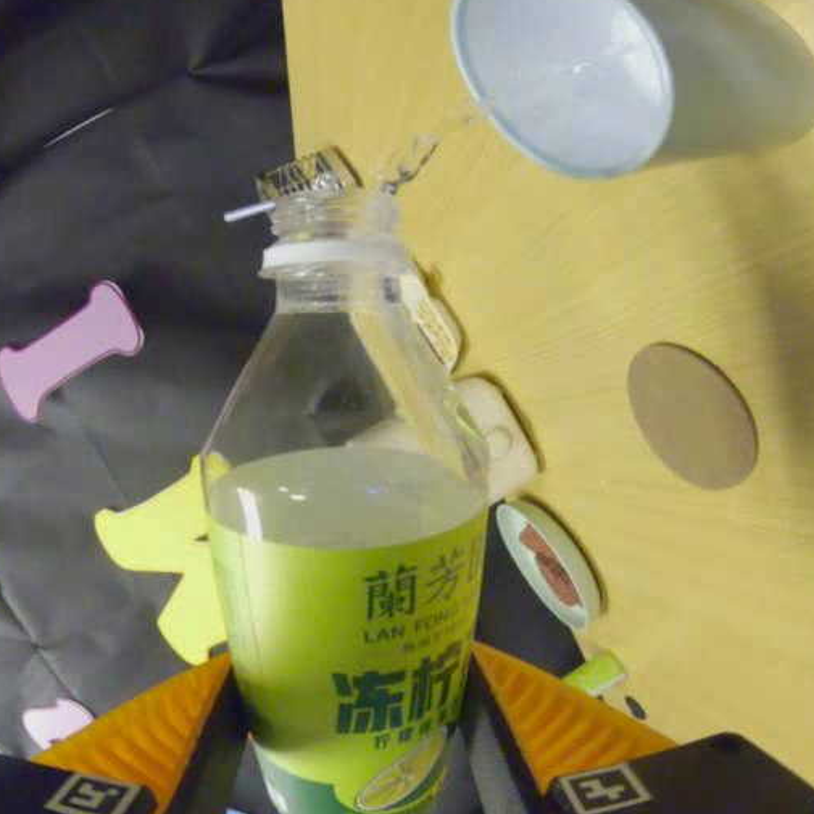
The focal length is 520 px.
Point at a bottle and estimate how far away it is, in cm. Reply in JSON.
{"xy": [344, 511], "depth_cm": 8.6}
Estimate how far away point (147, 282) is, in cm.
76.5
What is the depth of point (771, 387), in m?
0.199
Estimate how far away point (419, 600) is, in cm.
8.8
